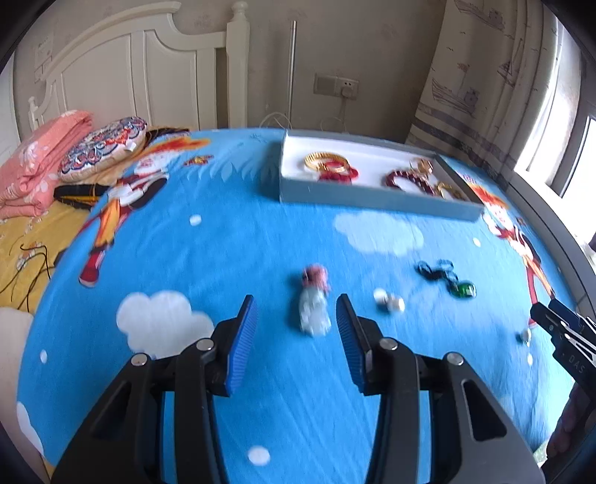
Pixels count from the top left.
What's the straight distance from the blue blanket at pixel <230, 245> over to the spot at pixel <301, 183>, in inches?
Approximately 3.8 inches

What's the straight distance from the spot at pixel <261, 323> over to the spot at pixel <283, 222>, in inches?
Approximately 4.3 inches

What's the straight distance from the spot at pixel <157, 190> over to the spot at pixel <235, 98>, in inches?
Approximately 26.4 inches

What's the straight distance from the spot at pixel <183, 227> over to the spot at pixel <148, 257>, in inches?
Approximately 1.9 inches

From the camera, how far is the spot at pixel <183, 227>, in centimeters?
Approximately 21.5 centimeters

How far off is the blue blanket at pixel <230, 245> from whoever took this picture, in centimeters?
Approximately 20.3 centimeters

